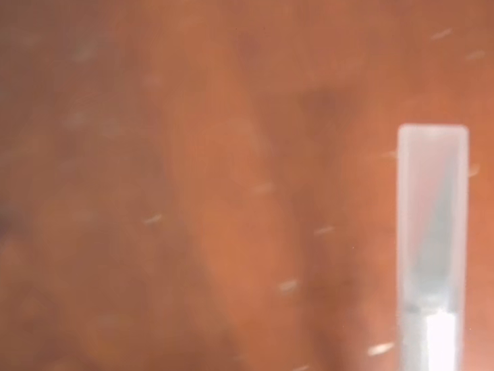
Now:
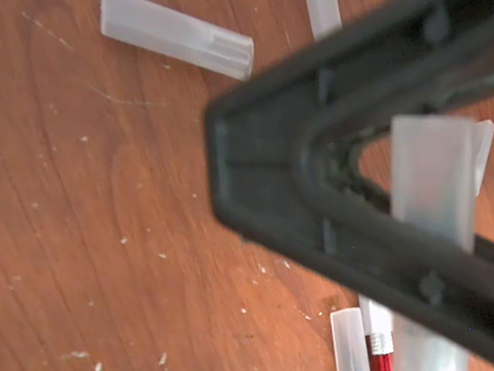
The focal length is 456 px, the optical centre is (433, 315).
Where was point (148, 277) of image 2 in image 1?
[461, 79]
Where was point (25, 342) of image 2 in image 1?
[361, 133]
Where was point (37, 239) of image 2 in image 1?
[372, 24]
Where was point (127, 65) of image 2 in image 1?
out of view
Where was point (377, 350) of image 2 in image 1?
out of view
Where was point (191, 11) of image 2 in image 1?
out of view
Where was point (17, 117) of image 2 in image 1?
out of view
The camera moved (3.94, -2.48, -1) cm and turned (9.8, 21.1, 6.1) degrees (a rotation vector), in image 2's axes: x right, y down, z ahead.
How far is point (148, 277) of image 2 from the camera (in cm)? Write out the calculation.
Same point in image 1: (461, 79)
Lens distortion: small, but non-square pixels can throw off triangulation
Depth by eye ≈ 13.1 cm
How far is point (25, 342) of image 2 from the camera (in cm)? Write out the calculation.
Same point in image 1: (361, 133)
Lens distortion: small, but non-square pixels can throw off triangulation
Depth by eye ≈ 11.1 cm
